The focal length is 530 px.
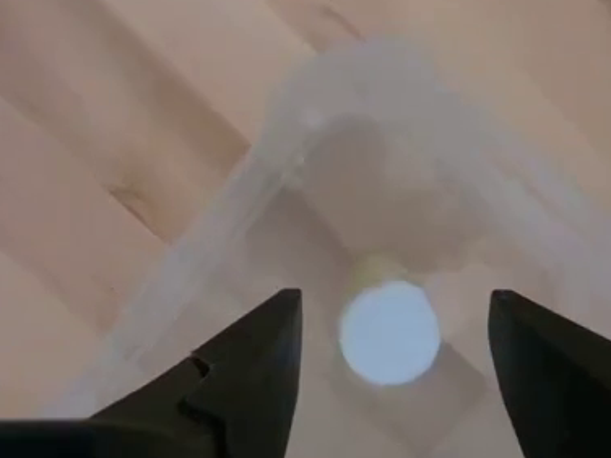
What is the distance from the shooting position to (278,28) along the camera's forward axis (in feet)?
0.632

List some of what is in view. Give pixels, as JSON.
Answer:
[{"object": "clear bin", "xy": [322, 109]}]

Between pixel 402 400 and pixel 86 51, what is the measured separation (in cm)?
18.1

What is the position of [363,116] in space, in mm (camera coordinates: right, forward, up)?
(22, 195, 42)

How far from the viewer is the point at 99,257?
21.0 centimetres

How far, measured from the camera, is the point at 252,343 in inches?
3.15

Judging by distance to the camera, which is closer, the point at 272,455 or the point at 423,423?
the point at 272,455

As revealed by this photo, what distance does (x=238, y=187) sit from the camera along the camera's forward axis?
0.665 ft

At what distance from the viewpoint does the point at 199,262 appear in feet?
0.684

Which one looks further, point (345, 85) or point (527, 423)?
point (345, 85)

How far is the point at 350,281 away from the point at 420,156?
2.18 inches

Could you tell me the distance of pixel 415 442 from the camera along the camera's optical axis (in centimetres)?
21.5

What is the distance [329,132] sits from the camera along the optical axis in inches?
7.76

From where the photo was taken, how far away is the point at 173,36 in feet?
0.643

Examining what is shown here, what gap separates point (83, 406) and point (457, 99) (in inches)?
7.52

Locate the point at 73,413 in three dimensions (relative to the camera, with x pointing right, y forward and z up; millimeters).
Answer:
(-93, 221, -74)

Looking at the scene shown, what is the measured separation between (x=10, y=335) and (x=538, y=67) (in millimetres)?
229

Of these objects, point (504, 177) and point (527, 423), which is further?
point (504, 177)
